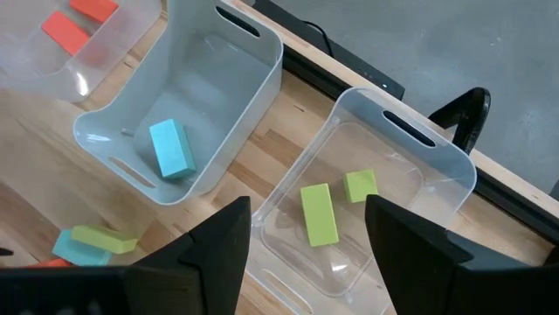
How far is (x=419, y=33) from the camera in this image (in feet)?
4.104

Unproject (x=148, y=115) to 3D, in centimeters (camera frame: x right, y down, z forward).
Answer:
(-17.1, -5.4, 35.4)

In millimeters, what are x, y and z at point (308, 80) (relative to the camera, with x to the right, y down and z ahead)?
(28, -92, 336)

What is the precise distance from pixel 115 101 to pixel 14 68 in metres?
0.208

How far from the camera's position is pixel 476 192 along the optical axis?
0.313 metres

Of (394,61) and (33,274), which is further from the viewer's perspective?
(394,61)

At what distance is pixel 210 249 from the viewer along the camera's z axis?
6.6cm

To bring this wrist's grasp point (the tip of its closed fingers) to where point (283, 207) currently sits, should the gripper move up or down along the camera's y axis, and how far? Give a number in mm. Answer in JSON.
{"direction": "down", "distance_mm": 38}

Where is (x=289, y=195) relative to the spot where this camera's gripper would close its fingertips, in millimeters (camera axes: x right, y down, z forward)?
(-5, 24, 220)

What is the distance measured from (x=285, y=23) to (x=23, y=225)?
674 millimetres

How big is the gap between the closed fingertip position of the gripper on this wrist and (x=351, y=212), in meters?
0.226

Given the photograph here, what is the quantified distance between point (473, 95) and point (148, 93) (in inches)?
14.44

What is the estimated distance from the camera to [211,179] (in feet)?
0.996

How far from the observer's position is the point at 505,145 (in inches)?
45.56

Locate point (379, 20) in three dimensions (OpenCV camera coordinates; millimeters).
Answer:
(427, -624, 1275)

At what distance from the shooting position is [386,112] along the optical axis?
0.894ft

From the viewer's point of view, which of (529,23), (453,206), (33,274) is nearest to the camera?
(33,274)

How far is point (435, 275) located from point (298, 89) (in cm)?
30.3

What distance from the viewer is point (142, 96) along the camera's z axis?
0.332 metres

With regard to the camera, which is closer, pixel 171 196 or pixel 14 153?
pixel 171 196

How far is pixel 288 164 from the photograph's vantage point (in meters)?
0.334

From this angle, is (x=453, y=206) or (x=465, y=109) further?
(x=465, y=109)

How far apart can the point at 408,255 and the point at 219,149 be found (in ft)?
0.687

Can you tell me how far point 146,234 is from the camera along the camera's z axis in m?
0.334

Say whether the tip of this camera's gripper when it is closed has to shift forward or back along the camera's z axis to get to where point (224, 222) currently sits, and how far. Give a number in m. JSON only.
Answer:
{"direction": "back", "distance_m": 0.028}

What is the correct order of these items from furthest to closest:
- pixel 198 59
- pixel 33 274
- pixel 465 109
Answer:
pixel 198 59, pixel 465 109, pixel 33 274

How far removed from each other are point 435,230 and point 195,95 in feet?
1.086
